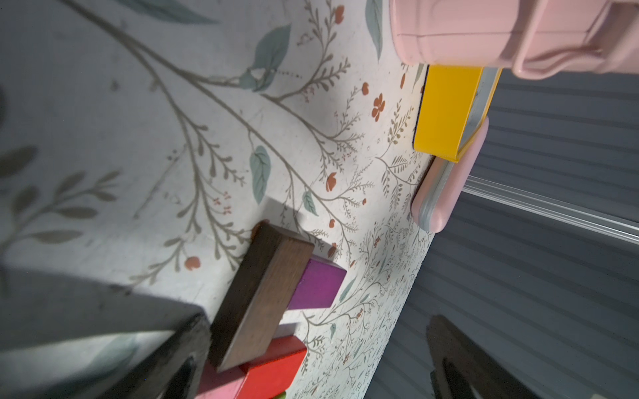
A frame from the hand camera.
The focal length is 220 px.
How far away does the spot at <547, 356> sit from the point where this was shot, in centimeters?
52.8
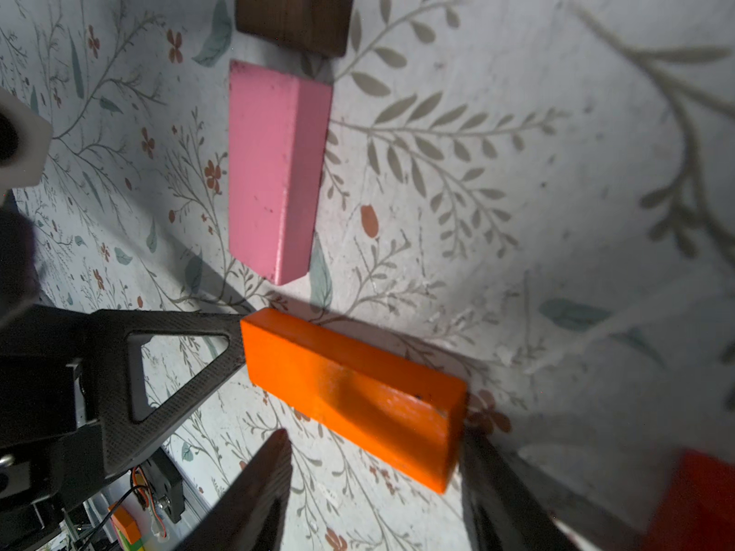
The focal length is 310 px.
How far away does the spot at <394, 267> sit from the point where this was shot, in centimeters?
9.4
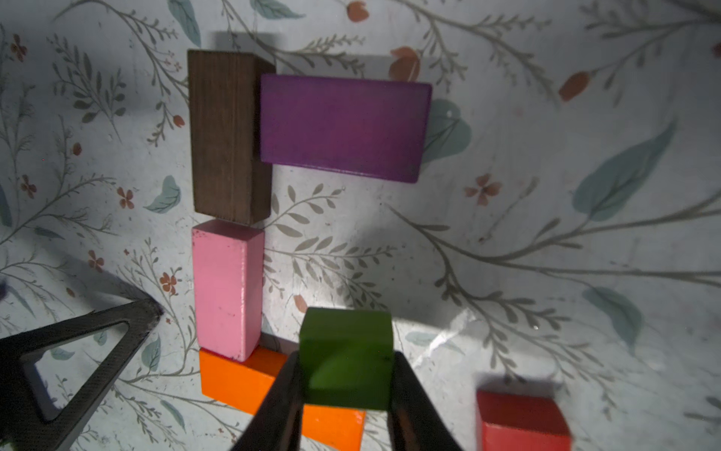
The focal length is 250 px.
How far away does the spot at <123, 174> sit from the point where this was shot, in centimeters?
13.6
